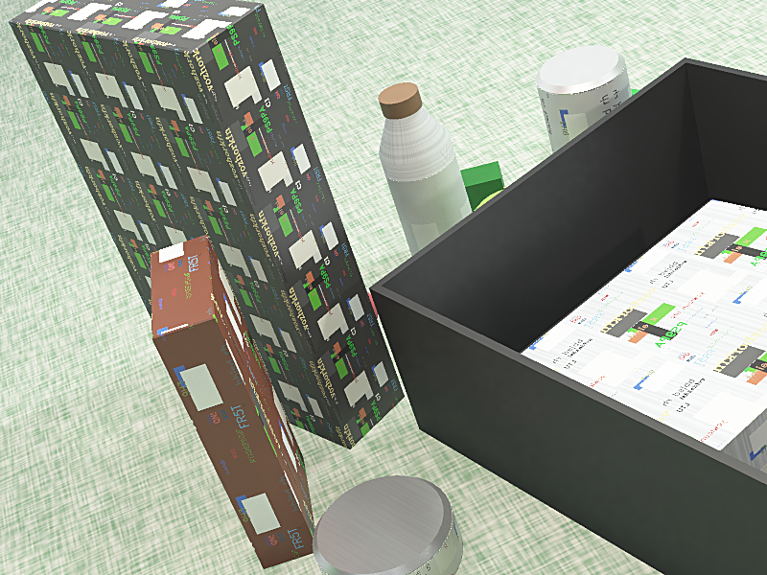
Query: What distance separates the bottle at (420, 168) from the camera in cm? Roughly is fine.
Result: I'd estimate 98 cm.
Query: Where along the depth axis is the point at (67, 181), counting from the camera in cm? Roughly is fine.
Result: The camera is 135 cm from the point at (67, 181).
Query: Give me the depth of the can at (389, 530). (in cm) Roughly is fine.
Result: The camera is 78 cm from the can at (389, 530).
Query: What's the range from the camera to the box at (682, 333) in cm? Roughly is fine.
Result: Roughly 80 cm.
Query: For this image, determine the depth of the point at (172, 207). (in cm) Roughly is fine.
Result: 86 cm from the camera.
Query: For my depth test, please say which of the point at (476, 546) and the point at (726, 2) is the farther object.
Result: the point at (726, 2)
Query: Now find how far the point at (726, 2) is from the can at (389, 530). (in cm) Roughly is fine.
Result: approx 71 cm
